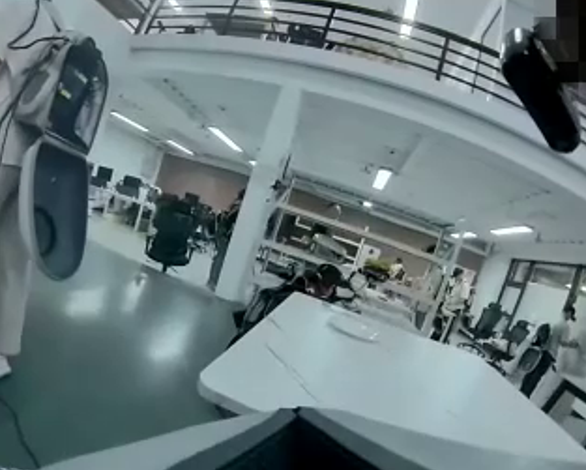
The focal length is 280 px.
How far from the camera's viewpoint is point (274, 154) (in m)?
2.964

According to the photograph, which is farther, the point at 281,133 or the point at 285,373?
the point at 281,133

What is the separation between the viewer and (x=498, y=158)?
2570 millimetres

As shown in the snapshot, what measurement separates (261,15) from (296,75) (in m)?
1.345

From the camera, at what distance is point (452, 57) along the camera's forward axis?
9.270ft

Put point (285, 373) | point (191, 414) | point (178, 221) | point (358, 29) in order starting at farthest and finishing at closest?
point (178, 221) > point (358, 29) > point (191, 414) > point (285, 373)

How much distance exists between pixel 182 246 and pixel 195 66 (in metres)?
2.299

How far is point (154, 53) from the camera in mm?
3282

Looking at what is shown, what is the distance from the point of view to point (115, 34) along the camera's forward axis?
310.6cm

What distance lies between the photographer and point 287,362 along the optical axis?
1.356 ft

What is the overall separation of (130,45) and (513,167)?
500.1 cm

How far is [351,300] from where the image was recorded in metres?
2.903

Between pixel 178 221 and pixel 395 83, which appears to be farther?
pixel 178 221

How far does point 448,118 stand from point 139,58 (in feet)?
12.734

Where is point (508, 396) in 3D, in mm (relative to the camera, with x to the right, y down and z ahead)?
(537, 385, 523)

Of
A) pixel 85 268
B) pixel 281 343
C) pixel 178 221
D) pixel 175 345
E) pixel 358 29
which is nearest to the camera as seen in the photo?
pixel 281 343

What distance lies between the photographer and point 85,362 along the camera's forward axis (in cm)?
123.4

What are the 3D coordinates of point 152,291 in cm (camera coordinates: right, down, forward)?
(-141.3, 53.8, 263.4)

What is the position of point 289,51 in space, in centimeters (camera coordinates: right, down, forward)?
(-4.8, -197.9, 282.4)

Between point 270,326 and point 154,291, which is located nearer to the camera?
point 270,326

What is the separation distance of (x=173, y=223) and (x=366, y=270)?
2593 mm

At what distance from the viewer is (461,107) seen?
8.166 feet

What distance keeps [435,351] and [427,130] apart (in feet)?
8.716
